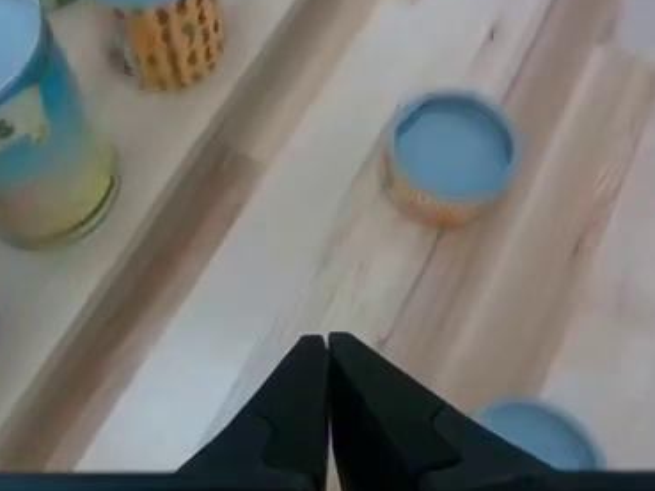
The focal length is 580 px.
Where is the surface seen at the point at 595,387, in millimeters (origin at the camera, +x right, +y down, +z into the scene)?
(130, 70, 292)

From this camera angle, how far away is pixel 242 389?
0.28 metres

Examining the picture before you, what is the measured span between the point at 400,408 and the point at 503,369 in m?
0.23

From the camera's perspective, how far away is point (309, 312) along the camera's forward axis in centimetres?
29.5

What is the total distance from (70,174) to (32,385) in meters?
0.09

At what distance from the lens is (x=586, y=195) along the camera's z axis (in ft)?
1.09

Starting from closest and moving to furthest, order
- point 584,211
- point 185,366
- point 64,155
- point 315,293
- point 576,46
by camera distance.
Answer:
point 64,155
point 185,366
point 315,293
point 584,211
point 576,46

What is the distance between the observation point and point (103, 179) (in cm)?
24.2

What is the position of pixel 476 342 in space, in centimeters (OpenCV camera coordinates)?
(7.4, 4.9, 29.6)

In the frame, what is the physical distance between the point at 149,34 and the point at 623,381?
0.28m

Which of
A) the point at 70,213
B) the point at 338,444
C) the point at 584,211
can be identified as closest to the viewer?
the point at 338,444

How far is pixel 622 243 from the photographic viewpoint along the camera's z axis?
324 mm

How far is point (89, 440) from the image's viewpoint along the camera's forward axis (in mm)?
261

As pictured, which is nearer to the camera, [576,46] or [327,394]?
[327,394]

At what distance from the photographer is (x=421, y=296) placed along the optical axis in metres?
0.30

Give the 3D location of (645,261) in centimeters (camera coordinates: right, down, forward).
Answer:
(16.7, 0.9, 32.1)

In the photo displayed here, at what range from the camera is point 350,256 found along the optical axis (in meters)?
0.31

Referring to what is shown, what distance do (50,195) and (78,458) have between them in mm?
128

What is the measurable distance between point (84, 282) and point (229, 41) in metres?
0.15

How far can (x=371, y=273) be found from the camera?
1.003ft

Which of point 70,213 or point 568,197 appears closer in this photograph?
point 70,213

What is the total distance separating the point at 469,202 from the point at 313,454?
0.25 meters

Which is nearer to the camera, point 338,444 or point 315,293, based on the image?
point 338,444
